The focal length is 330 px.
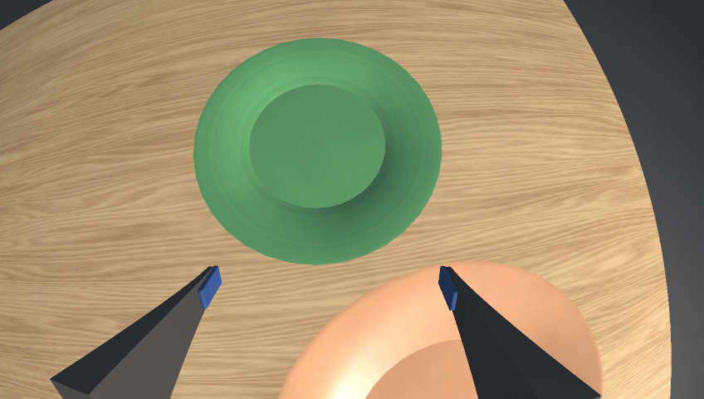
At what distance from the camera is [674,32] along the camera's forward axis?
128.0cm

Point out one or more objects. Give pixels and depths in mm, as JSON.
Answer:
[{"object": "plate", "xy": [317, 151], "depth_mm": 200}]

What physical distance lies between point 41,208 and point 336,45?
10.21 inches

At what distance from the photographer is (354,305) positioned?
0.521 feet

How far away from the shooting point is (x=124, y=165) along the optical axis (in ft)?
0.636

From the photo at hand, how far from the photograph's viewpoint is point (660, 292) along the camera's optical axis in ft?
0.635

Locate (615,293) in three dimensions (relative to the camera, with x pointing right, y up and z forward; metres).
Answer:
(0.201, -0.071, 0.192)

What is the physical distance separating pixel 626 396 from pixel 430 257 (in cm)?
21.4

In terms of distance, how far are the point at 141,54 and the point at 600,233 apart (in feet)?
1.282

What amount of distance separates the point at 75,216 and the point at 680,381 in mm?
1742

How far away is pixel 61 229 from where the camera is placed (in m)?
0.178

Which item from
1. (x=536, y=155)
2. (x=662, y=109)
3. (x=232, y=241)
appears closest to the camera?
(x=232, y=241)

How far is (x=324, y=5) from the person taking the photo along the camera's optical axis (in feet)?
0.787

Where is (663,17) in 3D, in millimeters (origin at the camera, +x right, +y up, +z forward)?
(2129, 1245, 1308)

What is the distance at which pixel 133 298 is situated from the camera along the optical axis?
0.563 ft

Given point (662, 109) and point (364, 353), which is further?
point (662, 109)

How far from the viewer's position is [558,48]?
0.250m

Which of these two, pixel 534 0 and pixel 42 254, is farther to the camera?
pixel 534 0
